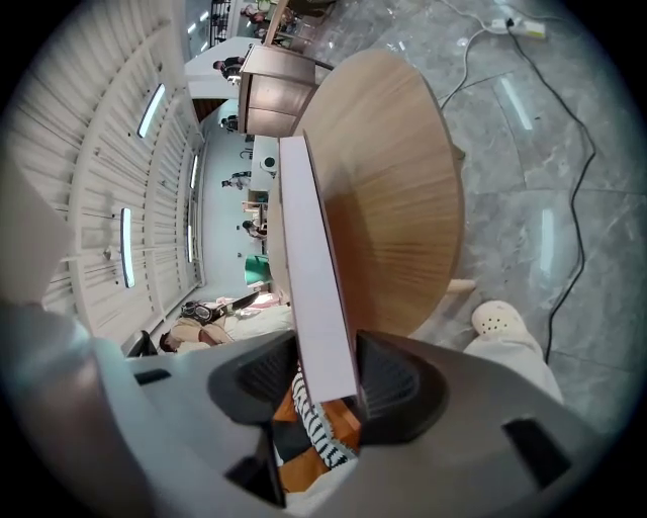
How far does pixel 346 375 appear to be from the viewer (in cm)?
8.0

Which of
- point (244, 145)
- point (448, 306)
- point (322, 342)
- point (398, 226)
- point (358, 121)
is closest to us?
point (322, 342)

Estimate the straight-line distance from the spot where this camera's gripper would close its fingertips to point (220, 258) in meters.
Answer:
6.04

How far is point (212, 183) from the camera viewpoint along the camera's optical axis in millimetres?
4302

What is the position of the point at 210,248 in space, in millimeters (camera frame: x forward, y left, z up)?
(4658, 4053, 275)

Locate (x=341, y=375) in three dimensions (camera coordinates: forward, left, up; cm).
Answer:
(8.0, -0.9, -7.3)

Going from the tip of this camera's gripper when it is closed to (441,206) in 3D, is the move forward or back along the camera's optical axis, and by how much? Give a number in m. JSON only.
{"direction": "back", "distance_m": 0.019}

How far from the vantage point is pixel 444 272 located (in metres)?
0.09

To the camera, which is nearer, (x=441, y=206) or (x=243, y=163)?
(x=441, y=206)

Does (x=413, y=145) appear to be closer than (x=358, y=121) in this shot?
Yes

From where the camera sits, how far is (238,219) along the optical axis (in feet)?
16.02

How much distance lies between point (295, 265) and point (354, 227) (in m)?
0.10

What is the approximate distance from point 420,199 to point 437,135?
5.1 cm

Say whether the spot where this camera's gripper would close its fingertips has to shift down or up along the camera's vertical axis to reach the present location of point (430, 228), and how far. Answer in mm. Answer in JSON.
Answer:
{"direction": "up", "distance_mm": 73}

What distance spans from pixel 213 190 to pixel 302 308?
6192 millimetres

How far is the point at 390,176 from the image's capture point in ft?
0.40

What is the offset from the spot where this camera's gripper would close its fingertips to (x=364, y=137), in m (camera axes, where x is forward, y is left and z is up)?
(0.035, -0.049, 0.184)

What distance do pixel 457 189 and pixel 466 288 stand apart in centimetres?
38.1

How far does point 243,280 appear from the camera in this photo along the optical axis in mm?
5287

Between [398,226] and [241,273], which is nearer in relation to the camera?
[398,226]

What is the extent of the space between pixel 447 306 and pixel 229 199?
6015mm

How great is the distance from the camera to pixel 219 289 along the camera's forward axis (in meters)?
4.77

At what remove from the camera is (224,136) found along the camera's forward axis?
4051 millimetres

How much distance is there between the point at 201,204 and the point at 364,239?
6166 millimetres

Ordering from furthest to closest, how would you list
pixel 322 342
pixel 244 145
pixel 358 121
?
pixel 244 145
pixel 358 121
pixel 322 342

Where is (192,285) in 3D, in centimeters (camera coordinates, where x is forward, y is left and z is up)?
(402.6, 434.4, -96.7)

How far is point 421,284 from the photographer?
106 mm
